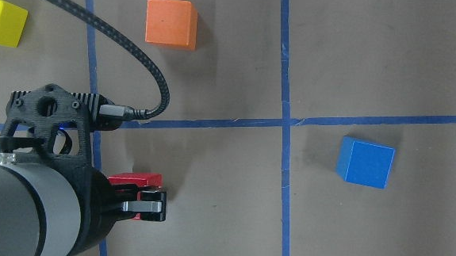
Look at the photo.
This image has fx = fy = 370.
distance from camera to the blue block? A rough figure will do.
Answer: 42 cm
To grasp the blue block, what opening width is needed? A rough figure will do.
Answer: 6 cm
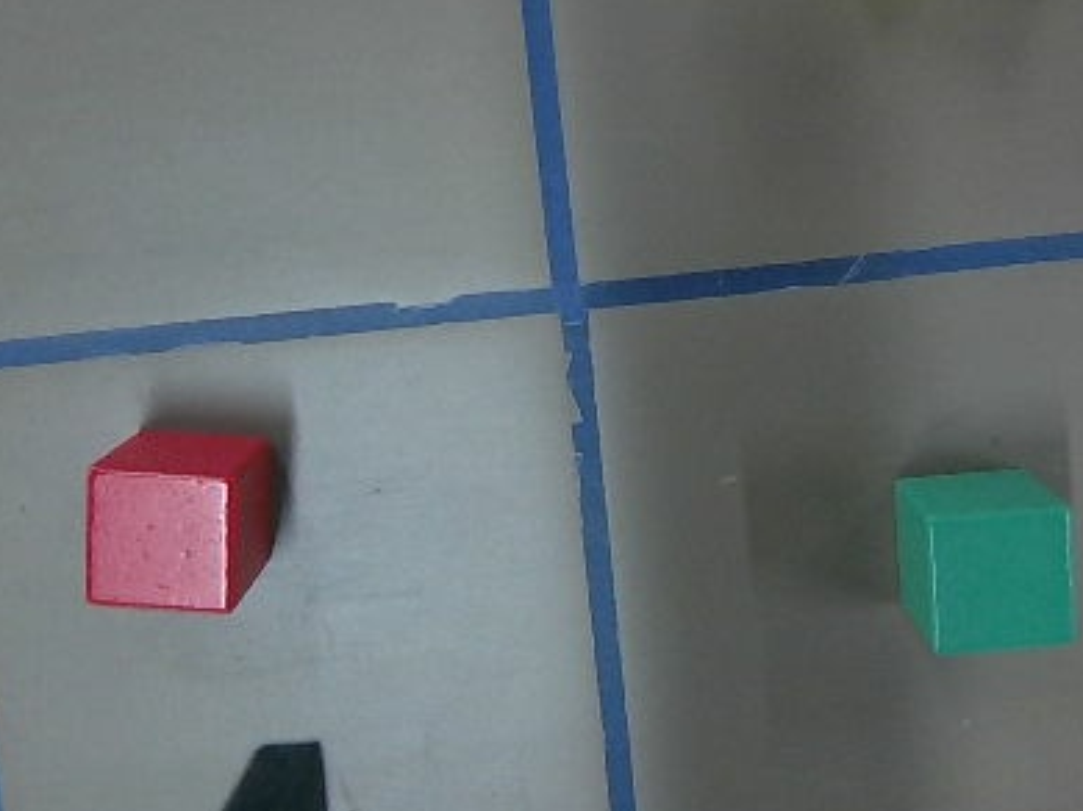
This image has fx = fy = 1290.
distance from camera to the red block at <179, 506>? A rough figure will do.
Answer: 42 cm
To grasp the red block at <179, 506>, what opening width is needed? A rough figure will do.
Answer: 7 cm
